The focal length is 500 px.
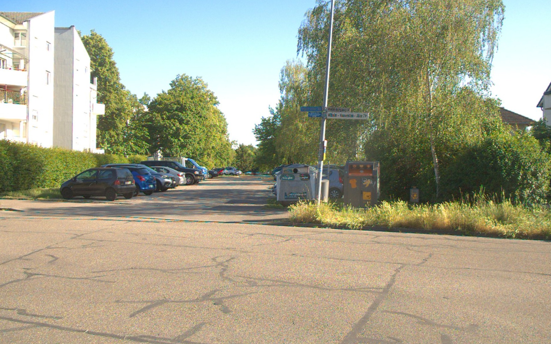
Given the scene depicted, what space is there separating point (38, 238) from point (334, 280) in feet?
25.1

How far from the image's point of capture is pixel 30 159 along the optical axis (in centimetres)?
2933

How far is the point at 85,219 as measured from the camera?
16865mm

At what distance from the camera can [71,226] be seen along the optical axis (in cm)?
1439

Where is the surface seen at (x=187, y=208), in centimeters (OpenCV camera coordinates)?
(-345, 136, 1990)

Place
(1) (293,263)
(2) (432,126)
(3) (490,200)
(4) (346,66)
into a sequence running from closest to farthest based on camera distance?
(1) (293,263) → (3) (490,200) → (2) (432,126) → (4) (346,66)

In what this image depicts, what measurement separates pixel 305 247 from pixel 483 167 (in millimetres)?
10079

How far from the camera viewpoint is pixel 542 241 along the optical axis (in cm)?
1215

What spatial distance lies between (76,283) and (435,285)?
4932 millimetres

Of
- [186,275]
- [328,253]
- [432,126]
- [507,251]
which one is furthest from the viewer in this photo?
[432,126]

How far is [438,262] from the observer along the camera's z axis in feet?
28.1

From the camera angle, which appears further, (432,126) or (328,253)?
(432,126)

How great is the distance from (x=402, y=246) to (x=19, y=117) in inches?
1606

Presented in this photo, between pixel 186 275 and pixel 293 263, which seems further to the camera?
pixel 293 263

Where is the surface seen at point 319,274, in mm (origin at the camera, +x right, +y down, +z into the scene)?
(657, 1462, 7559)

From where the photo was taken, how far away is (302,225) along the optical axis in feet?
50.4

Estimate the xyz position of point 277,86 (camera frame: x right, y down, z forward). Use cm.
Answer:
(32, -984, 6077)

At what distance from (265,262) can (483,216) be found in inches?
302

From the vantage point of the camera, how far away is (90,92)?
200 ft

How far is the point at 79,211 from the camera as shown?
19.5m

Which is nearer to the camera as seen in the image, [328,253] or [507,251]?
[328,253]

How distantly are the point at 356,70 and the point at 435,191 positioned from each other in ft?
25.0

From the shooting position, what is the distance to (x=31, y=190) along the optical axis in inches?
988
